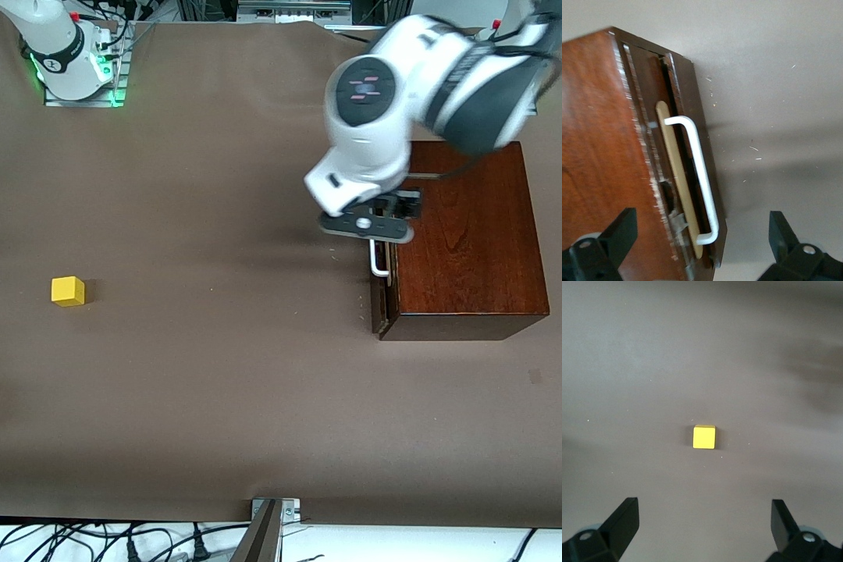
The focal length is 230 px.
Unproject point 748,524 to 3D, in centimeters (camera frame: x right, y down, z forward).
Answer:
(12.3, 27.5, 59.3)

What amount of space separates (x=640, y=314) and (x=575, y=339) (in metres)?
0.172

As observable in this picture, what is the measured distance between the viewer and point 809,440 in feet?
1.823

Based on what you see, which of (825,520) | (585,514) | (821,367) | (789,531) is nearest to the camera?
(789,531)

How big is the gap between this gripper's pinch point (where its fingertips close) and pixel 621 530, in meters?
0.060

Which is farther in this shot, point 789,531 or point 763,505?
point 763,505

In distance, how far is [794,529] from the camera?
111mm

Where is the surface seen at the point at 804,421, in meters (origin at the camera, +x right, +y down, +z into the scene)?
(0.258, -0.001, 0.552)

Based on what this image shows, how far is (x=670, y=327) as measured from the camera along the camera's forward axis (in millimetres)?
557

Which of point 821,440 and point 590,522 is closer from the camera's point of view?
point 821,440

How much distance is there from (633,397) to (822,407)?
0.475m

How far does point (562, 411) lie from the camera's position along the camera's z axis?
0.603 m

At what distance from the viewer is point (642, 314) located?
55.9cm

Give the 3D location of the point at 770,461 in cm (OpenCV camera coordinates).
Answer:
(17.6, 10.2, 57.0)

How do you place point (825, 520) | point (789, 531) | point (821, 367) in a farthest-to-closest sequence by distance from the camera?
point (825, 520), point (821, 367), point (789, 531)

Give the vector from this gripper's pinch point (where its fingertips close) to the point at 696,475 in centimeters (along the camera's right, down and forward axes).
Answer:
(-1.7, 7.9, 42.7)

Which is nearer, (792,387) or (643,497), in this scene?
(792,387)

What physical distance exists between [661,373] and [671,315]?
14.2 cm

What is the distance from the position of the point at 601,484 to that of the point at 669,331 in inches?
17.08

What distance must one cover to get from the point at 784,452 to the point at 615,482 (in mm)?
447

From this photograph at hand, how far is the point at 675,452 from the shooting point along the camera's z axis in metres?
0.589

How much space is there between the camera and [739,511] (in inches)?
23.30

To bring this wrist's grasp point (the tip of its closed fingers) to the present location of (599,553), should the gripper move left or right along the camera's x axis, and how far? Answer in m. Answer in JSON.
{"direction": "left", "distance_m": 0.047}

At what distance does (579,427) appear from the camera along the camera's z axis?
1.981 ft

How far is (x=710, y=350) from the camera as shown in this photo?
55.4cm

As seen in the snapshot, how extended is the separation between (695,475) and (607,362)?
0.358 m

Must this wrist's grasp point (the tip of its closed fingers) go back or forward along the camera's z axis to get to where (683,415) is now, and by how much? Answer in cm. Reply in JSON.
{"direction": "forward", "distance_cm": 41.3}
